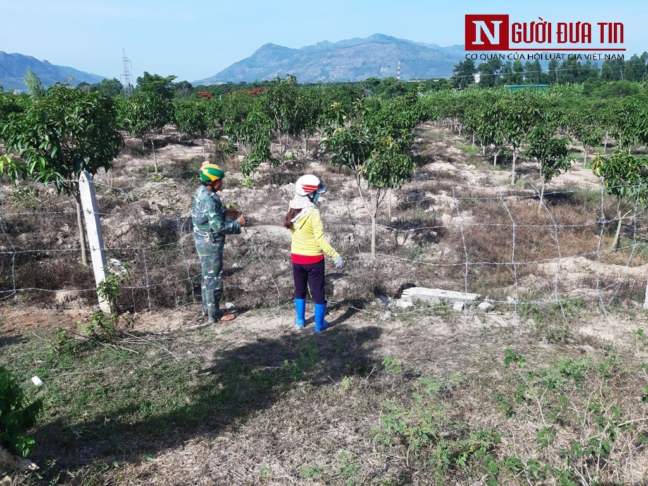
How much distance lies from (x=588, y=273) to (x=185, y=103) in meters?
21.9

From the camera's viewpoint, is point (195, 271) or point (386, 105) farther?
point (386, 105)

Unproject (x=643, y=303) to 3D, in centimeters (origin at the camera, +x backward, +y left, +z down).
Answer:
(-582, -383, 72)

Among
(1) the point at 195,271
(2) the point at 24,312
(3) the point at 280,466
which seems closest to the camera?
(3) the point at 280,466

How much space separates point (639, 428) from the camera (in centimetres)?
296

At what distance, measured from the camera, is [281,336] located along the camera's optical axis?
511cm

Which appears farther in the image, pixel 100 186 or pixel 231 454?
pixel 100 186

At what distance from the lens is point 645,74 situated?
7831 cm

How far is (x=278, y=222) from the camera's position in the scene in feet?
32.2

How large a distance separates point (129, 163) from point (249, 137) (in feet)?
15.2

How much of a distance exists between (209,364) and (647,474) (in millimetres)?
3440

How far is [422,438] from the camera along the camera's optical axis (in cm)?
331

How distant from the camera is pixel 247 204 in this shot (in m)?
11.4

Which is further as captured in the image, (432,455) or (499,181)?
(499,181)

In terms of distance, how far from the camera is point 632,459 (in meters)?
3.10

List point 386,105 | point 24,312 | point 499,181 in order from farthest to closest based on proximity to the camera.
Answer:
1. point 386,105
2. point 499,181
3. point 24,312

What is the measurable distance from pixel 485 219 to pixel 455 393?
677cm

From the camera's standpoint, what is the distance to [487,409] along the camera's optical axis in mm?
3807

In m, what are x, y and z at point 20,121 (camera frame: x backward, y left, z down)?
(-6.91, 4.32, -1.73)

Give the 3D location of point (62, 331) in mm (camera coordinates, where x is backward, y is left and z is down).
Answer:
(-4613, 2480, 839)

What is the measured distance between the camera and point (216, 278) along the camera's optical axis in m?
5.23

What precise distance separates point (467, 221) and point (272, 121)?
8.96 meters

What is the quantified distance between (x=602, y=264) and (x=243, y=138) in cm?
1212
